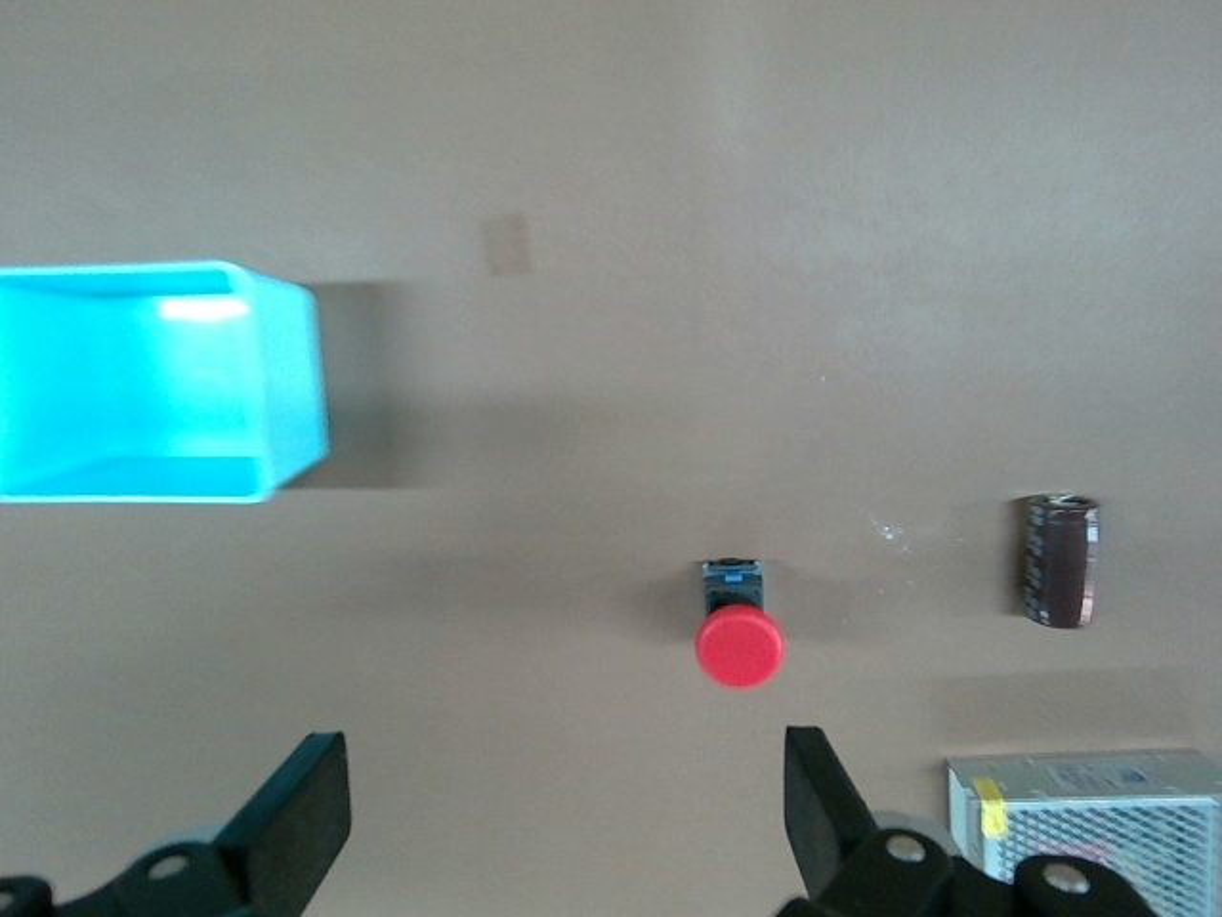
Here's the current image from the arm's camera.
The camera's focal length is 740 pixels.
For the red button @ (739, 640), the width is 0.038 m.
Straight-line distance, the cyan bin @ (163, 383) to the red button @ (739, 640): 0.341 m.
